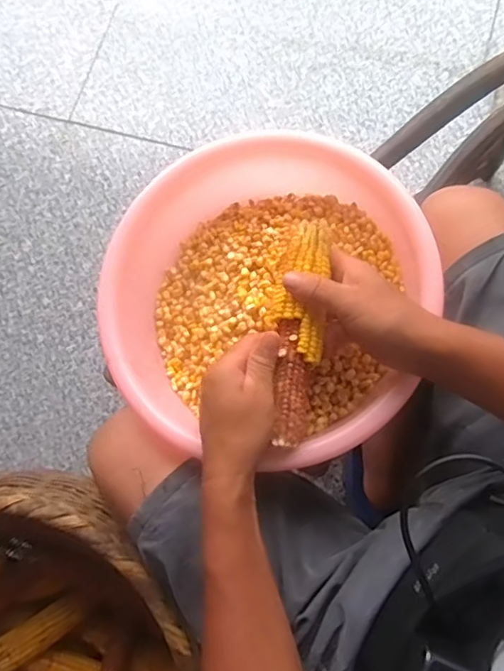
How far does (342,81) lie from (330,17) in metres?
0.153

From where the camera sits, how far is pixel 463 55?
39.15 inches

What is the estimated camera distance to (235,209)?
60.3 centimetres

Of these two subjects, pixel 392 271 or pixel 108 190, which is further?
pixel 108 190

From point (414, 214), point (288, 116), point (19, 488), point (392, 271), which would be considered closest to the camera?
point (414, 214)

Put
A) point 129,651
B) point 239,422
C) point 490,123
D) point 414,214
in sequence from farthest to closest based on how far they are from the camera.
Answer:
1. point 129,651
2. point 490,123
3. point 414,214
4. point 239,422

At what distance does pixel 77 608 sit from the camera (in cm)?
78.2

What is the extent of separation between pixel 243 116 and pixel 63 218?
397mm

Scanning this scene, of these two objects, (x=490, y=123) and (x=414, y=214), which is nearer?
(x=414, y=214)

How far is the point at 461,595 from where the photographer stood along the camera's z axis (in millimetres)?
399

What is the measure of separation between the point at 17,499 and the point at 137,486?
0.153m

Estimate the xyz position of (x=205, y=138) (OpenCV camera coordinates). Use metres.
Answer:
(-0.086, -0.382, 1.026)

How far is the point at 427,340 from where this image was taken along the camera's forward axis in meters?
0.412

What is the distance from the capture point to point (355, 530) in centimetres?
57.7

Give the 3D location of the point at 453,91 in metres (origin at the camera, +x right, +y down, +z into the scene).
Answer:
(0.243, -0.295, 0.623)

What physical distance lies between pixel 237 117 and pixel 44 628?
2.937 ft

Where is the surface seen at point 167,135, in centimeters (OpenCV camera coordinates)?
(-16.1, -38.9, 103.8)

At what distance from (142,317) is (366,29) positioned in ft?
2.700

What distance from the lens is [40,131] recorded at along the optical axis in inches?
42.27

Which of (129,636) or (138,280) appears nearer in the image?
(138,280)

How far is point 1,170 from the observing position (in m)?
1.074

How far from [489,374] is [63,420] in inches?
30.55

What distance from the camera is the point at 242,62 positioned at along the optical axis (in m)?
1.047
